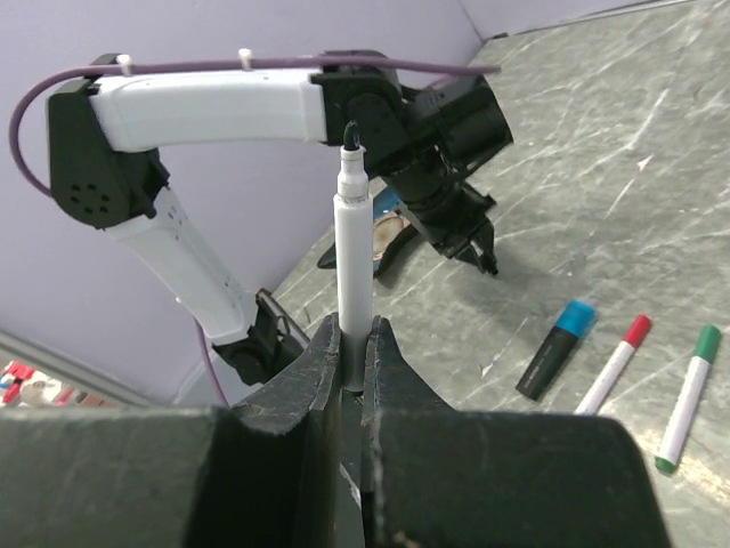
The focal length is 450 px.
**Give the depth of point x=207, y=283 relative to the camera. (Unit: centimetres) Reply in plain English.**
Relative to the camera, point x=207, y=283 sits at a depth of 48.5 centimetres.

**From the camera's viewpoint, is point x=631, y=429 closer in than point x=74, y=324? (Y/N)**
Y

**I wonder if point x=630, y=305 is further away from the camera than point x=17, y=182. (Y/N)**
N

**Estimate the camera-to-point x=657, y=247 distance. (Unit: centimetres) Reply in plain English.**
In camera coordinates, point x=657, y=247 has a depth of 43.6 centimetres.

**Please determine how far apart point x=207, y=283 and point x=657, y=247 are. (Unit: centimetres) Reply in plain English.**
Measured point to point, point x=207, y=283 and point x=657, y=247 are 46.3 centimetres apart.

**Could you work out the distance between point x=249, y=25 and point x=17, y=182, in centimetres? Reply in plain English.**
The direct distance between point x=249, y=25 and point x=17, y=182 works out to 43.4 centimetres.

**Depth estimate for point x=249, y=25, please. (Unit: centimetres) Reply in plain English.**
The z-distance from the camera to point x=249, y=25 is 74.9 centimetres.

